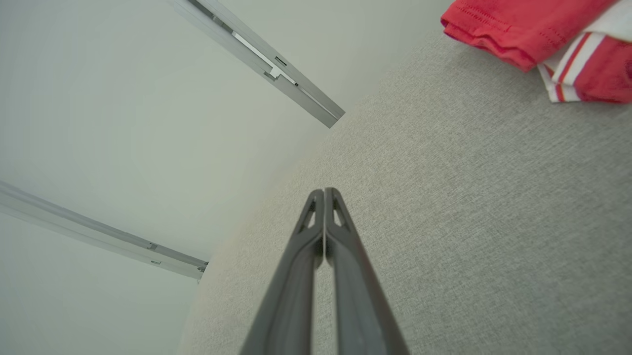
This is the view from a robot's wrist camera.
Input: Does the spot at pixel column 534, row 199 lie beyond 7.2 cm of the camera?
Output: Yes
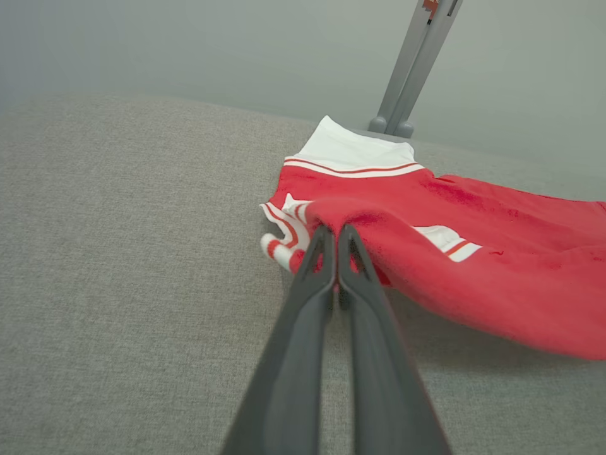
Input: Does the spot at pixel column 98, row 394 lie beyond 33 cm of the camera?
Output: No
